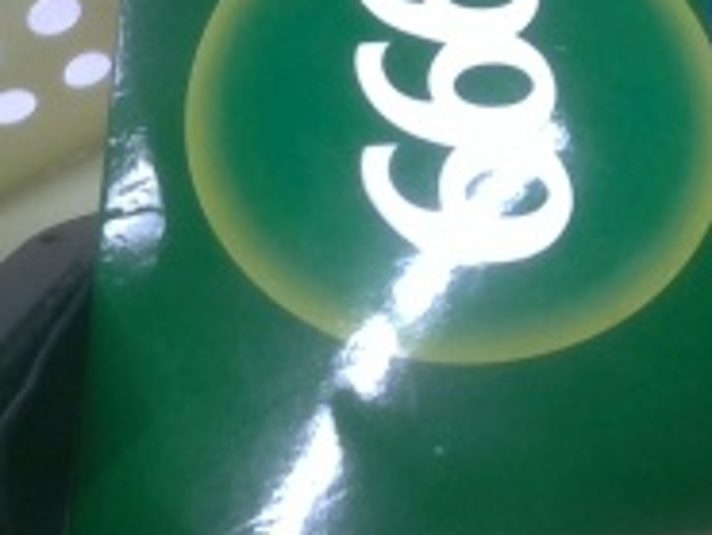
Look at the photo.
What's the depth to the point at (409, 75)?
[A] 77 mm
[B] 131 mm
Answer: [A] 77 mm
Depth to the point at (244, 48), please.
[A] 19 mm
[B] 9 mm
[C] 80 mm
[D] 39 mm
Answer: [C] 80 mm
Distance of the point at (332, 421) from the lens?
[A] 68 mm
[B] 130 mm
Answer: [A] 68 mm
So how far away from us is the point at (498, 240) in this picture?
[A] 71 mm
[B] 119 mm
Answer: [A] 71 mm
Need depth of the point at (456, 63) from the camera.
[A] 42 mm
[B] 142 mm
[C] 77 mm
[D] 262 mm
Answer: [C] 77 mm
